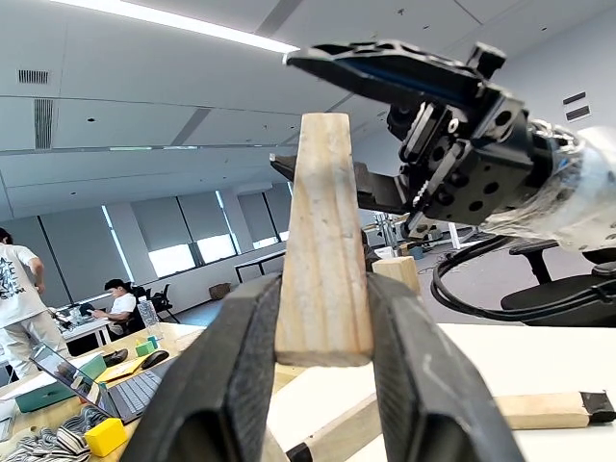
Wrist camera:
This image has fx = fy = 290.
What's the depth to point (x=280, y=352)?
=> 8.3 centimeters, roughly.
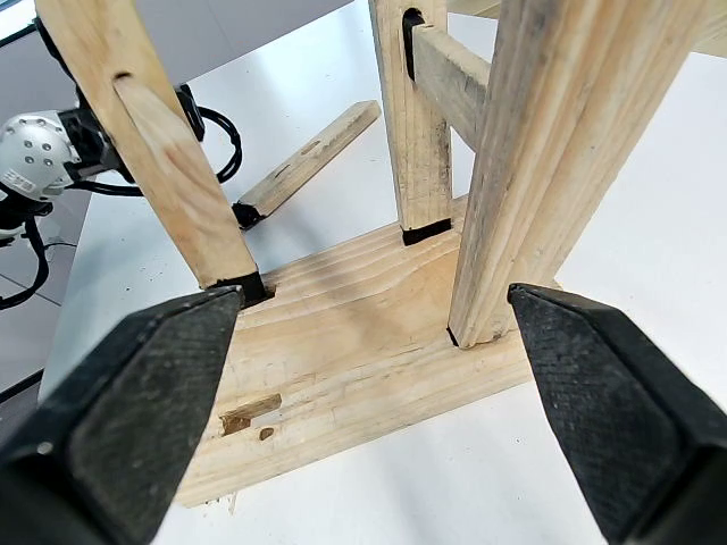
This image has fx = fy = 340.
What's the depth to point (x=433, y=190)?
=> 23.5 centimeters, roughly.
